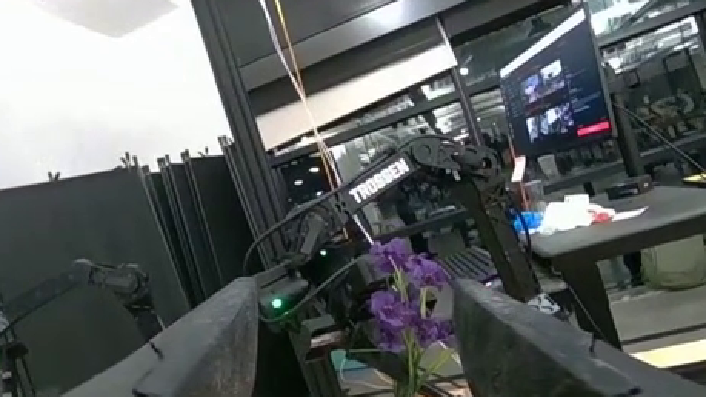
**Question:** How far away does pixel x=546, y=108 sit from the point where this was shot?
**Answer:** 1.436 meters.

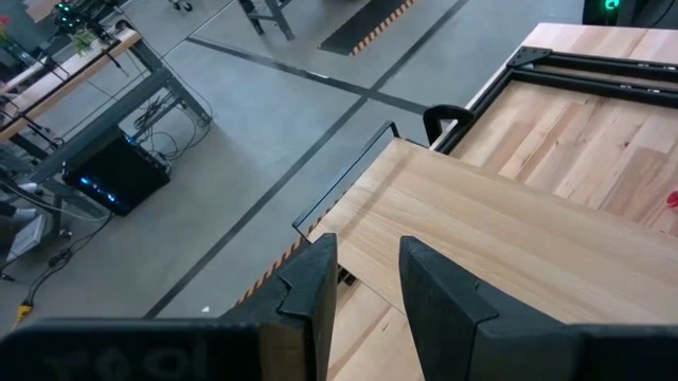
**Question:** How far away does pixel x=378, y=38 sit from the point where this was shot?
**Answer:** 2.733 meters.

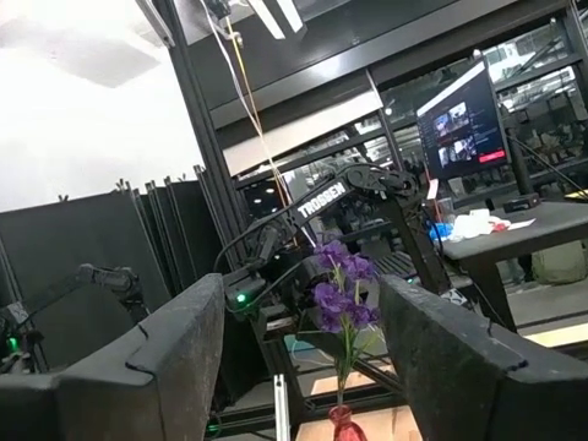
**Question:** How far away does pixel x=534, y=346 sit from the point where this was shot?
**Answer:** 0.069 meters.

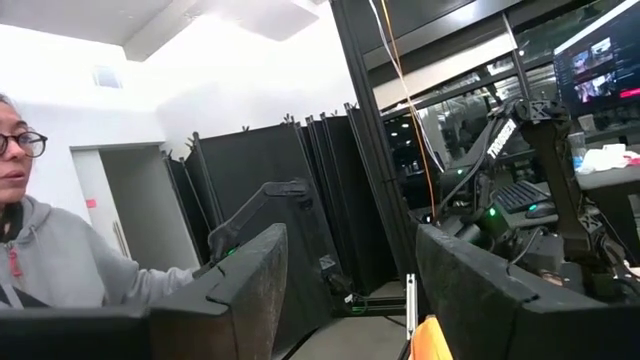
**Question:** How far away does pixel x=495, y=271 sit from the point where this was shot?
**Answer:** 0.071 meters.

